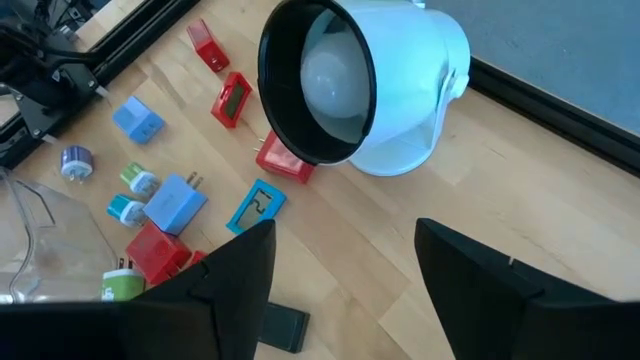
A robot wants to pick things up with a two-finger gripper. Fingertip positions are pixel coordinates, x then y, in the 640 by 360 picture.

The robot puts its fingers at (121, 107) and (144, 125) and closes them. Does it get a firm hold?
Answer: No

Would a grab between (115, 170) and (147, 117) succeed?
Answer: No

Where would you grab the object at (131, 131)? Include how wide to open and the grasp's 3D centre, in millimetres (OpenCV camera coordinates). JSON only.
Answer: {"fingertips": [[125, 149], [159, 99]], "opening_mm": 85, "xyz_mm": [-246, -77, 454]}

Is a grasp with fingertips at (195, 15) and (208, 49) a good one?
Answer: No

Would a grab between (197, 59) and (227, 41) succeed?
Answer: Yes

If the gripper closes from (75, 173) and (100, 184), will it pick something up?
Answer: No

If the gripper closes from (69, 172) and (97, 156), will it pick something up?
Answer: Yes

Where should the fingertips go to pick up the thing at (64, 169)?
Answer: [[67, 189], [99, 143]]

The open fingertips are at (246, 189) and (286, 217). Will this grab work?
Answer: Yes

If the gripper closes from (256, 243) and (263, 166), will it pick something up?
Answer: No

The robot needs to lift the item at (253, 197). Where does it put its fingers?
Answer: [[239, 198], [286, 219]]

